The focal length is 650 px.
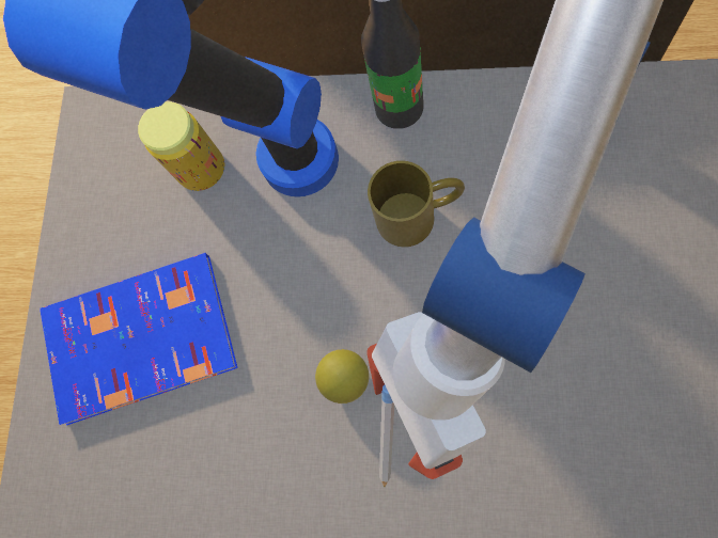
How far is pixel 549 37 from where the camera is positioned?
28.5cm

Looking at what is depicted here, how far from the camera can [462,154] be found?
0.77m

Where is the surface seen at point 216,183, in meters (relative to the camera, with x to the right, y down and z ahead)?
(-0.172, -0.104, 0.793)

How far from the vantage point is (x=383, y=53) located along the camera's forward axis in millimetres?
648

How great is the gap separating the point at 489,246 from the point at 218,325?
48.5 centimetres

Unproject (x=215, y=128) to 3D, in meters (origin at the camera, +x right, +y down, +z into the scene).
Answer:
(-0.180, -0.176, 0.820)

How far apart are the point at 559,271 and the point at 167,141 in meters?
0.51

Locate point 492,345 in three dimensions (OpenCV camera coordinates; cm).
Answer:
(6.5, 3.8, 31.7)

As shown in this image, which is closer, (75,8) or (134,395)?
(75,8)

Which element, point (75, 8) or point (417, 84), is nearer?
point (75, 8)

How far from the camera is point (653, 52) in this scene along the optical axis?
1.26m

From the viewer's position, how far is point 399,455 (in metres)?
0.69

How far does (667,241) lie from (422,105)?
320mm

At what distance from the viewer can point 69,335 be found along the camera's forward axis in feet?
2.47

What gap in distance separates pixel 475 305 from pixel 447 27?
39.88 inches

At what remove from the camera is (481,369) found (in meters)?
0.36

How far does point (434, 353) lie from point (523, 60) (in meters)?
1.07

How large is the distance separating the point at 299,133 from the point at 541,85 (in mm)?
395

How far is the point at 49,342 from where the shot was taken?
29.73 inches

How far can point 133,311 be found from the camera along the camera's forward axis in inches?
29.62
